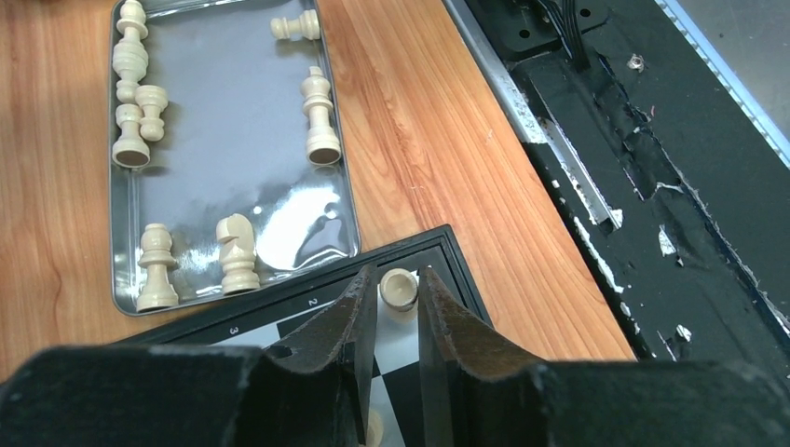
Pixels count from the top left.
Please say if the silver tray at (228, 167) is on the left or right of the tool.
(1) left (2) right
1
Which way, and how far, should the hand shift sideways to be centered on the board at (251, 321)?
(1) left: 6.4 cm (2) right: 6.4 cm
1
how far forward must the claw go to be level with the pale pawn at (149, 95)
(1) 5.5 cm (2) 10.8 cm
2
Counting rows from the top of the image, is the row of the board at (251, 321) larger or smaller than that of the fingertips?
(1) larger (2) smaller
1
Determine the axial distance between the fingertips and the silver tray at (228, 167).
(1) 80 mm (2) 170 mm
1
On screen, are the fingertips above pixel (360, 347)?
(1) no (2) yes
2
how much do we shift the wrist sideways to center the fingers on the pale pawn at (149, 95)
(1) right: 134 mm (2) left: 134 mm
2
